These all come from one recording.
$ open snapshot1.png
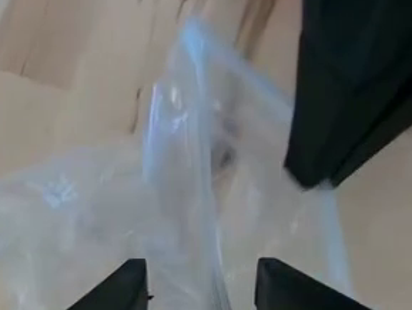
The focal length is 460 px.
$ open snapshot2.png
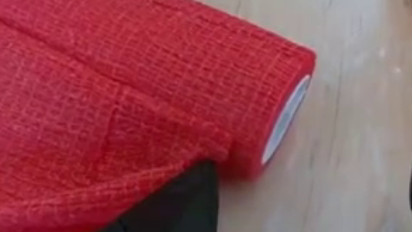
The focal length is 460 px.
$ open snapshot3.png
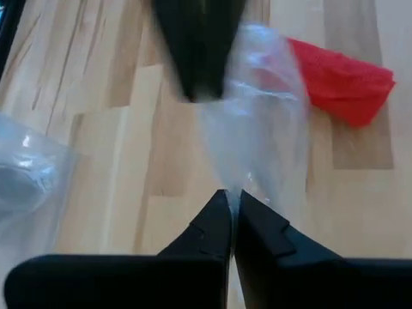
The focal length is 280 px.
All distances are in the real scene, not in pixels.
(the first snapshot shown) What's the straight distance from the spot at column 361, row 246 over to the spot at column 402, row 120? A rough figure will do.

roughly 10 centimeters

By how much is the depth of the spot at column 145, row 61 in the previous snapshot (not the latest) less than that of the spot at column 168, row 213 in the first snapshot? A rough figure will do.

9 centimeters

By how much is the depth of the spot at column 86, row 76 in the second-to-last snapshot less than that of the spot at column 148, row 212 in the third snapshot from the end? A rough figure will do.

9 centimeters

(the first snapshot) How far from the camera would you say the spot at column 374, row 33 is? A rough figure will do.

roughly 10 centimeters

